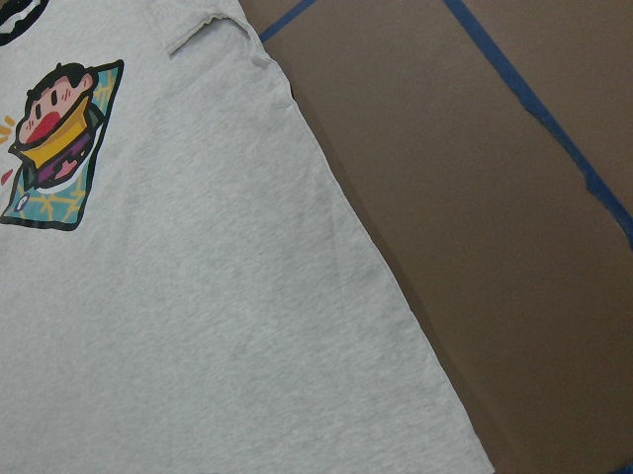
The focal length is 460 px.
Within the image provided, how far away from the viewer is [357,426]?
0.973 feet

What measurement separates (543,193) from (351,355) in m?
0.160

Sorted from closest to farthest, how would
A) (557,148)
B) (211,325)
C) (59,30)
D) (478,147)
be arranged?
1. (557,148)
2. (478,147)
3. (211,325)
4. (59,30)

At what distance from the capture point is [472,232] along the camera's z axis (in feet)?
0.960

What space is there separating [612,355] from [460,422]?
0.091 m

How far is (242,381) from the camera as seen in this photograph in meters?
0.339

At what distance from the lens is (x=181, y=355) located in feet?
1.207

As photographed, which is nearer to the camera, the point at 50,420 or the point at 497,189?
the point at 497,189

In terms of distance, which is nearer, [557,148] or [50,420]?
[557,148]

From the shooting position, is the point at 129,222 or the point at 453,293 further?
the point at 129,222

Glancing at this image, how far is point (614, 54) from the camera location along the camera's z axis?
278mm

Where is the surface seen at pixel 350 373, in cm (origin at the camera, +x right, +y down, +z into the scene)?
(2.2, 9.2, 30.5)

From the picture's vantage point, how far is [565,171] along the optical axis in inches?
10.89

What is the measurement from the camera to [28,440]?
1.389 ft

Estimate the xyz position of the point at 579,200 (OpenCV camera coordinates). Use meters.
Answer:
(0.154, -0.020, 0.270)

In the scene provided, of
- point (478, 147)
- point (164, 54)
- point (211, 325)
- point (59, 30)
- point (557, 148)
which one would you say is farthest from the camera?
point (59, 30)

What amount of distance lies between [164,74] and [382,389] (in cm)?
35.3

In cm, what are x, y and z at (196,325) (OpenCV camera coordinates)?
(-9.8, 7.2, 36.8)

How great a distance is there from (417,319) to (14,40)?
24.38 inches

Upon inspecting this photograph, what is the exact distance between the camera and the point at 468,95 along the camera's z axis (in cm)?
31.2

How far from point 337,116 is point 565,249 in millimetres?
185

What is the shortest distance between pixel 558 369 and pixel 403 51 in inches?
9.43

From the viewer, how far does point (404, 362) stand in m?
0.290
